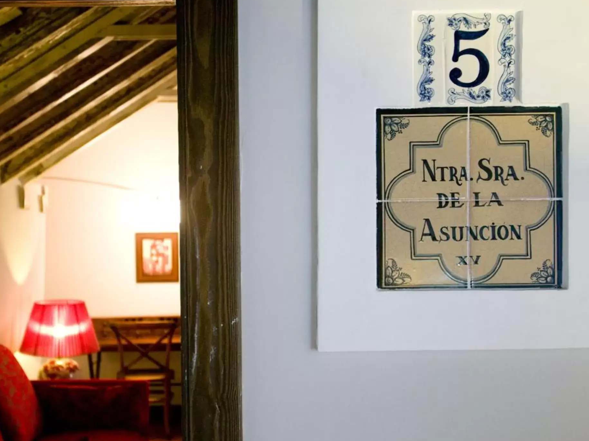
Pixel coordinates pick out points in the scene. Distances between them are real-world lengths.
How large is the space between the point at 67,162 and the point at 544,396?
580cm

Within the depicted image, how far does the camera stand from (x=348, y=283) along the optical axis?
1.47 metres

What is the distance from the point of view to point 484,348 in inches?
59.0

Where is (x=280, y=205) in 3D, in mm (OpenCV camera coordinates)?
(-29, -31, 1493)

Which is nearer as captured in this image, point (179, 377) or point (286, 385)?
point (286, 385)

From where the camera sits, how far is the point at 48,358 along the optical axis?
5400 mm

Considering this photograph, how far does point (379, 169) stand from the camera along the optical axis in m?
1.49

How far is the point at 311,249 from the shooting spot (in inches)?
58.9

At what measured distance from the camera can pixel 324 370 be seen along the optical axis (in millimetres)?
1495

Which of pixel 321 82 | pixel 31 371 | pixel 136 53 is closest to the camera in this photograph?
pixel 321 82

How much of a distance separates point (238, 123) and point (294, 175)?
16cm

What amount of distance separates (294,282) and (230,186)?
0.24 m

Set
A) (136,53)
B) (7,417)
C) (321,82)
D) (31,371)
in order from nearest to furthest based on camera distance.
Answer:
(321,82)
(7,417)
(136,53)
(31,371)

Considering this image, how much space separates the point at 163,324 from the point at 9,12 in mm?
3467

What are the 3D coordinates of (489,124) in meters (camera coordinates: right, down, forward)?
(0.40, -0.20, 1.50)

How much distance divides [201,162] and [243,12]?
0.33 metres

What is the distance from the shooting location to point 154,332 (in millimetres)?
6252

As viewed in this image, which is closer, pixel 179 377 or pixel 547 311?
pixel 547 311

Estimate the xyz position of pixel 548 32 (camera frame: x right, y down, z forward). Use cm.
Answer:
(51, -38, 149)

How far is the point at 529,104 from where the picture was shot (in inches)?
58.9

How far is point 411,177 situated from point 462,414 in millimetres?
508

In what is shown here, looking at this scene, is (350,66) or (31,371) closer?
(350,66)

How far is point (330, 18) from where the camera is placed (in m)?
1.47
